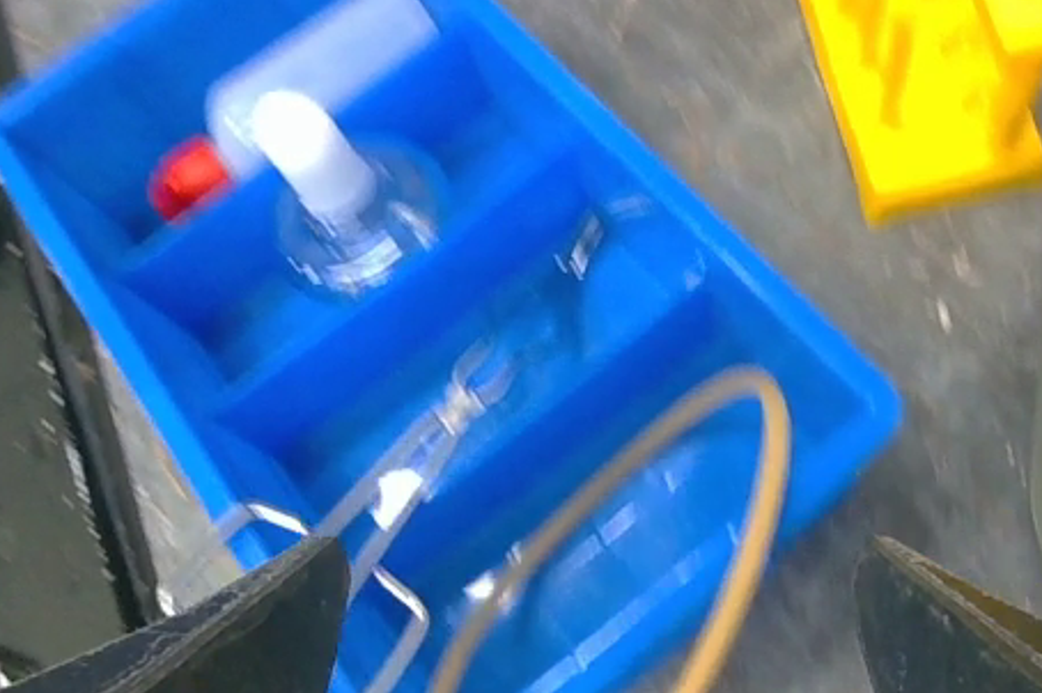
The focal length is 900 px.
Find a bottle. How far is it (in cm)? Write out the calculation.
Position in the image: (361, 212)
Edge pixels: (284, 200), (420, 166)
Span in pixels = √((420 − 284)² + (200 − 166)²) = 140 px
Actual span ≈ 5.6 cm
Depth = focal length × actual span / span in pixels = 900 × 5.6 / 140 = 36.0 cm
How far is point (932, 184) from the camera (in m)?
0.377
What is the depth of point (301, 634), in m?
0.129
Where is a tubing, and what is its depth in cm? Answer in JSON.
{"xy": [737, 384], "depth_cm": 32.7}
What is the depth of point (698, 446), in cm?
36.4
